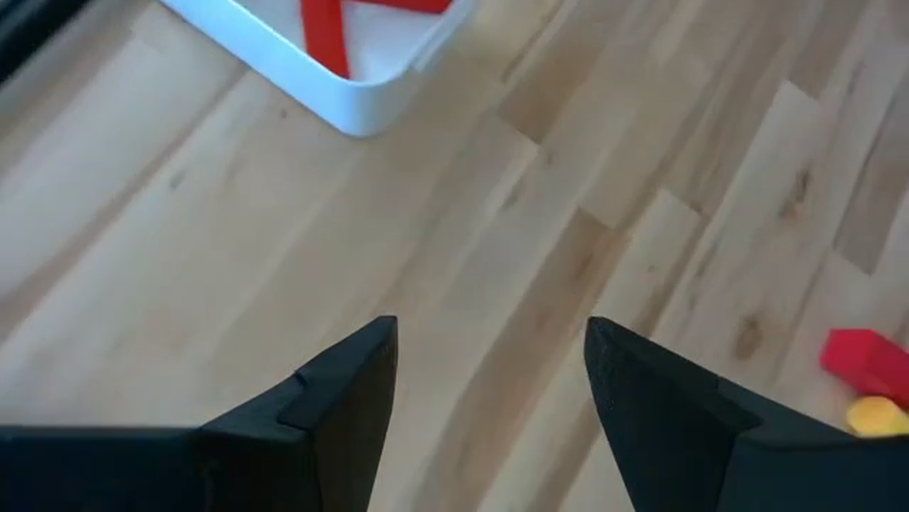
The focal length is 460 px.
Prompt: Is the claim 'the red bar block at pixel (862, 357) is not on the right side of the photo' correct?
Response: no

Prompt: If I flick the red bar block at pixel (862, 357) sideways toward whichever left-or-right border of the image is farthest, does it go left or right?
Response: left

